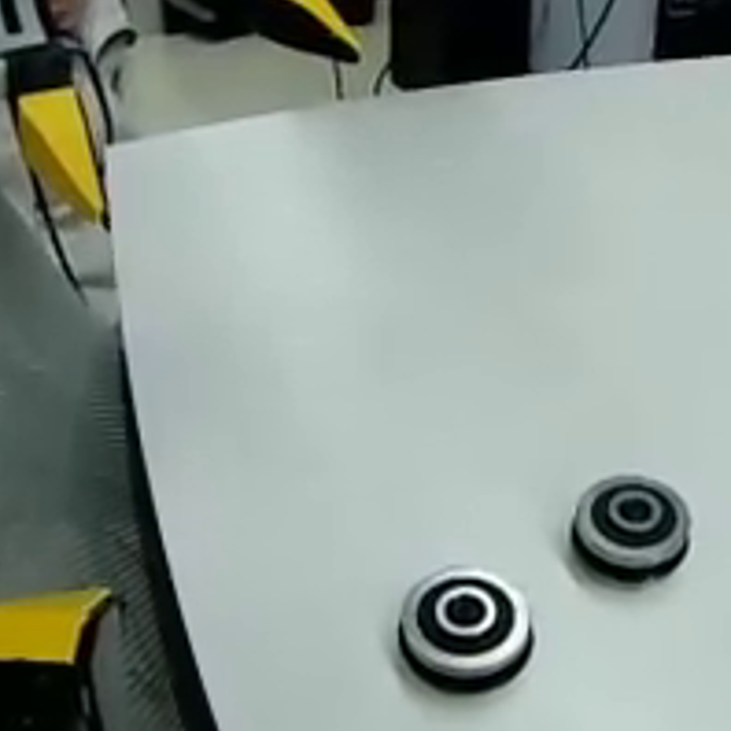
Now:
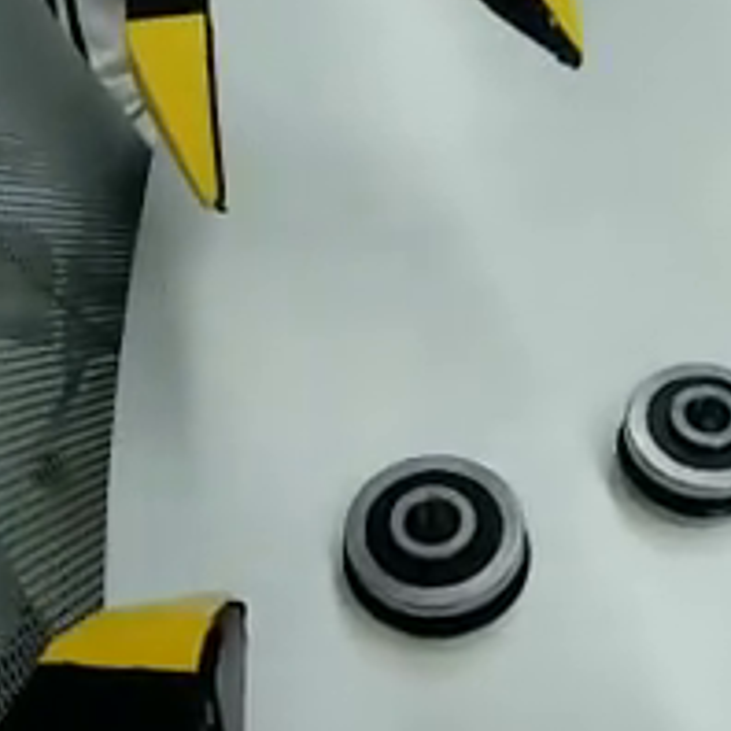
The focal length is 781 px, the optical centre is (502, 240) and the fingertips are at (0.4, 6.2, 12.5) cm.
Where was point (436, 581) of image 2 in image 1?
[473, 650]
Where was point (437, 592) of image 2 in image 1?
[475, 658]
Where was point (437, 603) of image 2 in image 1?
[475, 666]
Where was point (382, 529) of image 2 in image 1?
[429, 619]
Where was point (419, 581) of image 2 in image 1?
[460, 651]
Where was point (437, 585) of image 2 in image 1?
[474, 653]
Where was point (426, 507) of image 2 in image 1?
[459, 601]
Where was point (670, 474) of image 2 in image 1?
[614, 553]
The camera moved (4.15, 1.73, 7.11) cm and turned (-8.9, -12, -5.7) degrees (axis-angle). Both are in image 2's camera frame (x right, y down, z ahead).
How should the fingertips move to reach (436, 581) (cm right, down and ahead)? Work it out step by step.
Same point in image 1: (473, 650)
Lens distortion: large, but it has little effect on this depth
Without the rotation = (473, 650) rotated by (8.9, 12, 5.7) degrees = (602, 512)
Shift in x = 602 - 436 = 166 px
Pixels from centre = 602 - 502 = 100 px
Depth = (focal length * move right - pixels from centre * move ahead) / shift = (781 * 4.15 - 100 * 7.11) / 166 = (3241.15 - 711) / 166 = 2530.15 / 166 = 15.2 cm
Right of the camera ≈ -1.4 cm
Down from the camera ≈ 7.1 cm
From the fingertips = (right, down, depth) - fingertips = (-1.4, 7.1, 15.2) - (0.4, 6.2, 12.5) = (-1.8, 0.9, 2.7) cm
Between the fingers? no
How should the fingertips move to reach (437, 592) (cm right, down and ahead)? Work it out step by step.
Same point in image 1: (475, 658)
Lens distortion: large, but it has little effect on this depth
Without the rotation = (475, 658) rotated by (8.9, 12, 5.7) degrees = (603, 519)
Shift in x = 603 - 437 = 166 px
Pixels from centre = 603 - 502 = 101 px
Depth = (focal length * move right - pixels from centre * move ahead) / shift = (781 * 4.15 - 101 * 7.11) / 166 = (3241.15 - 718.11) / 166 = 2523.04 / 166 = 15.2 cm
Right of the camera ≈ -1.4 cm
Down from the camera ≈ 7.4 cm
From the fingertips = (right, down, depth) - fingertips = (-1.4, 7.4, 15.2) - (0.4, 6.2, 12.5) = (-1.8, 1.2, 2.7) cm
Between the fingers? no
